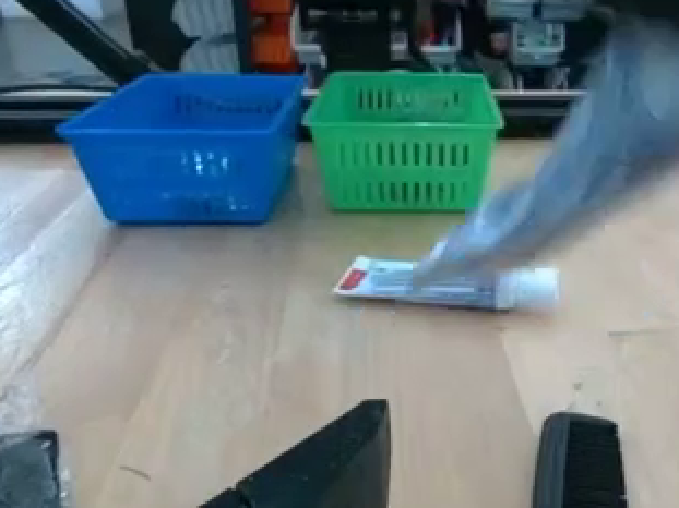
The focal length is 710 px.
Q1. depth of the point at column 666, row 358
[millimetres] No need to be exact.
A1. 275 mm

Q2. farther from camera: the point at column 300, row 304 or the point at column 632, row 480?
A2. the point at column 300, row 304

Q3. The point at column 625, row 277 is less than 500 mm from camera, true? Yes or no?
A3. yes

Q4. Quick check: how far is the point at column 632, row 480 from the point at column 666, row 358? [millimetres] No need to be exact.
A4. 79 mm

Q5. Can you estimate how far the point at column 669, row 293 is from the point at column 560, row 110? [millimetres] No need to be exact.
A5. 300 mm

